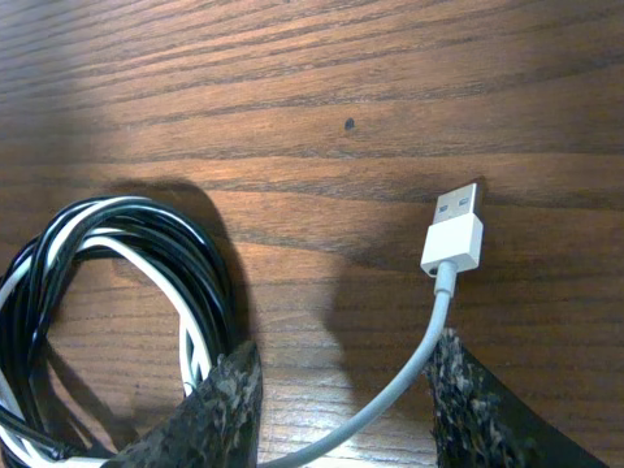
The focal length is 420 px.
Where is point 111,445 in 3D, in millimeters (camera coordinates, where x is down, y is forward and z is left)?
(73, 150, 70)

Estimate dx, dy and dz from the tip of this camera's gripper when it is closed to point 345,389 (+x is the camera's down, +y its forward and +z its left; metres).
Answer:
(0.010, 0.027, -0.005)

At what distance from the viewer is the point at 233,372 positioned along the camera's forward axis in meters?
0.085

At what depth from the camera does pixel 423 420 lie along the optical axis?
7.8cm

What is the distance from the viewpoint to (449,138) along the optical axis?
122 millimetres

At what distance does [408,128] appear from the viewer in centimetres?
12.7

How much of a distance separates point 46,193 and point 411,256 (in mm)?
157

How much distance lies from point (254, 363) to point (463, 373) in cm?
4.4

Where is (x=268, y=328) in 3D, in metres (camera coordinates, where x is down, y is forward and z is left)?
(0.030, 0.134, 0.013)

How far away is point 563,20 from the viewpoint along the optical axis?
114 mm

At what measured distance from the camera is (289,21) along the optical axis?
15.0cm

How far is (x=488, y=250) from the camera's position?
0.369ft

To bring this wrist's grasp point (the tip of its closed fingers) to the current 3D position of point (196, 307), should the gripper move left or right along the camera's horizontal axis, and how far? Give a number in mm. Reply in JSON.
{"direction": "left", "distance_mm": 41}

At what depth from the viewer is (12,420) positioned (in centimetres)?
15.0

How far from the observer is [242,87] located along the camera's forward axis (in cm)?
15.3

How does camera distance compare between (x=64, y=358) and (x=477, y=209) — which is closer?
(x=477, y=209)

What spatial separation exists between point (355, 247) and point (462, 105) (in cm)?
5.2

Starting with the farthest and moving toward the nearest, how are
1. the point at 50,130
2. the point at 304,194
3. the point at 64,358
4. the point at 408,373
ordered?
the point at 50,130
the point at 64,358
the point at 304,194
the point at 408,373

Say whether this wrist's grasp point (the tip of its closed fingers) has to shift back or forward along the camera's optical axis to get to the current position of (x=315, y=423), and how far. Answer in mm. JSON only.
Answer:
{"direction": "forward", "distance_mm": 29}

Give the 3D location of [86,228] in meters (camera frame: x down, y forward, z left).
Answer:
(-0.002, 0.152, 0.079)

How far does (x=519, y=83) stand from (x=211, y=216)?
0.348ft

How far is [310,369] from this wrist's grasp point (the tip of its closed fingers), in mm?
33

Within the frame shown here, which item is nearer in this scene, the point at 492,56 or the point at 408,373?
the point at 408,373

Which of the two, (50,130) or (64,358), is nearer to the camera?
(64,358)

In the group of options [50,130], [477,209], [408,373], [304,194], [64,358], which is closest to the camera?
[408,373]

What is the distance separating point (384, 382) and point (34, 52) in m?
0.215
